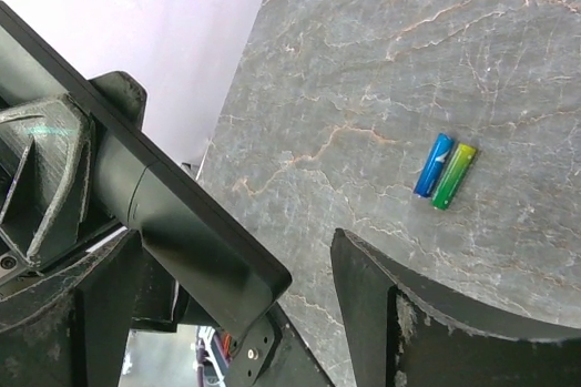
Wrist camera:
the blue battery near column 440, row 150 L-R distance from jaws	0.134 m right.
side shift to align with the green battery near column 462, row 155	0.140 m right.
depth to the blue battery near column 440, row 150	0.281 m.
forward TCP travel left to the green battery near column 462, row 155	0.101 m.
